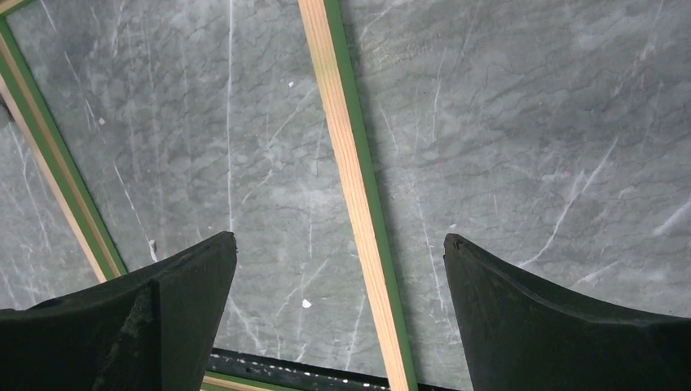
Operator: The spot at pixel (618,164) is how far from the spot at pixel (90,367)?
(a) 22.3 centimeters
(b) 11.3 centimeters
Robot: a
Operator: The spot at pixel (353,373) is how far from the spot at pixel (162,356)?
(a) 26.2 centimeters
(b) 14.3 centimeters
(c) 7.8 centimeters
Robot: a
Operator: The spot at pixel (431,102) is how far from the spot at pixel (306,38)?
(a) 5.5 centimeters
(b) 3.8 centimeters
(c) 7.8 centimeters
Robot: c
